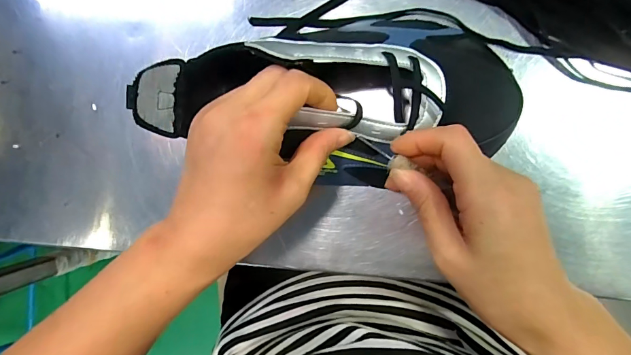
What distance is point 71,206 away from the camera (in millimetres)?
358

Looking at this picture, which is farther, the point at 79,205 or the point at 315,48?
the point at 79,205

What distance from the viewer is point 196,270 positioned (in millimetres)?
216

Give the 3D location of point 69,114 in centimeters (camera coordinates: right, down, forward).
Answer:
(-22.7, -5.8, 35.4)

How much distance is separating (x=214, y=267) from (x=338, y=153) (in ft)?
0.38

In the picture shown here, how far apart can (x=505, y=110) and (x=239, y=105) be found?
17.8 cm

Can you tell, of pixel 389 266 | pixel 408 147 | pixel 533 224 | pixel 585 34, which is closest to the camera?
pixel 533 224

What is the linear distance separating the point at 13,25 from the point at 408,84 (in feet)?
1.21

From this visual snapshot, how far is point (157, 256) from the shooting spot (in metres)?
0.21

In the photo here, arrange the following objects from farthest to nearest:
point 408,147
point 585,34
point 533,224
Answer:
point 585,34 > point 408,147 > point 533,224

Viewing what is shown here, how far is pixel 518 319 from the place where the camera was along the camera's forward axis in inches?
7.81

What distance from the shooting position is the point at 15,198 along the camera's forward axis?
369 millimetres

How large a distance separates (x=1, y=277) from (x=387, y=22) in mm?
620

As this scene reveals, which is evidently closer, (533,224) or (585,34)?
(533,224)

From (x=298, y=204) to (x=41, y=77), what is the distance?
0.975 feet

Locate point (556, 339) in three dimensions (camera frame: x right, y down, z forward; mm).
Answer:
(126, 85, 201)

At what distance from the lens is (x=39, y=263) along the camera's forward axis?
58.9 centimetres

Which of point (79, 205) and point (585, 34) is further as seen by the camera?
point (79, 205)

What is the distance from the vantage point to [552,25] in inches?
10.51

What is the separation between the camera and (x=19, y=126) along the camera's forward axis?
1.196 ft

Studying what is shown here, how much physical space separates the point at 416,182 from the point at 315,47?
102mm

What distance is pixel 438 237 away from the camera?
8.52 inches

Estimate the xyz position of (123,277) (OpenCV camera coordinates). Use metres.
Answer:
(-0.112, 0.058, 0.224)
